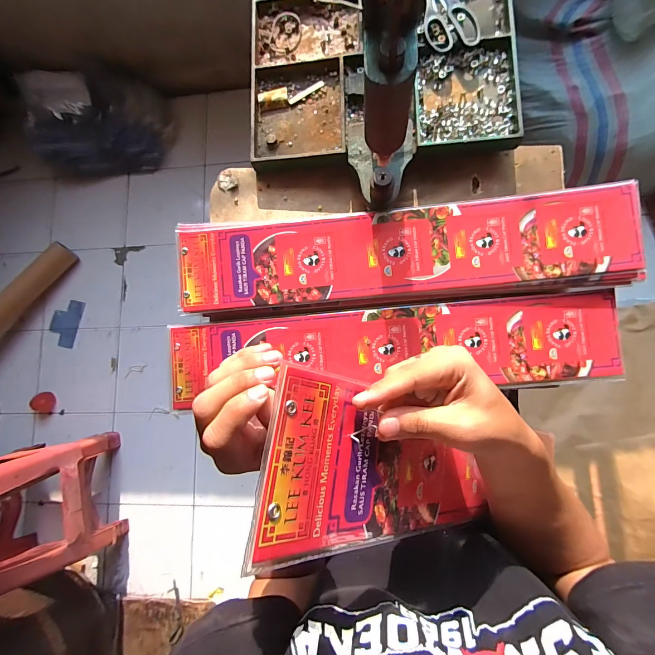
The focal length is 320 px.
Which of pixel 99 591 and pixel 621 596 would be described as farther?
pixel 99 591

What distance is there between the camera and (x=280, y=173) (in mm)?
471

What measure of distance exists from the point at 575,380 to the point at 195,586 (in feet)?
4.516

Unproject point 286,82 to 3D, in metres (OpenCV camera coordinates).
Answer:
(-0.059, -0.356, 0.485)

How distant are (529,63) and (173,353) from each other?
3.862ft

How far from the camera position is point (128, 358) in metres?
1.310

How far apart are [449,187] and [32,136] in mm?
1834

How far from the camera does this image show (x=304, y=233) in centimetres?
43.1

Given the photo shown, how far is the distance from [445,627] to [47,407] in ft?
5.301

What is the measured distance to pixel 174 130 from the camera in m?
1.382

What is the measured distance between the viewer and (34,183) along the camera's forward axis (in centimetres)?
143.7

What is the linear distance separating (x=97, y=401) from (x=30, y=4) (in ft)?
4.700

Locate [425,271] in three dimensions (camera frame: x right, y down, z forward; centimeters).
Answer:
(12.5, -7.1, 41.5)

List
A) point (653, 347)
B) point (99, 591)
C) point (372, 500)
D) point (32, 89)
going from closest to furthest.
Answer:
1. point (372, 500)
2. point (653, 347)
3. point (99, 591)
4. point (32, 89)

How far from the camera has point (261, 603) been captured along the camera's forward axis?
310 millimetres

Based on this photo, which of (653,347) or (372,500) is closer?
(372,500)

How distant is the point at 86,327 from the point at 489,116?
1.537 metres

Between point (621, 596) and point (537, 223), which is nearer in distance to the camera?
point (621, 596)

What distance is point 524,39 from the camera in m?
0.901

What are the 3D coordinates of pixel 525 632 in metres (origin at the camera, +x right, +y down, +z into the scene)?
(0.150, 0.230, 0.233)

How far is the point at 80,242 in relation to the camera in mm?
1428

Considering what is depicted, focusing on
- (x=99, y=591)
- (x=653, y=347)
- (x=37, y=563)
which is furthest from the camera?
(x=99, y=591)

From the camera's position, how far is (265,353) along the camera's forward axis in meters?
0.224
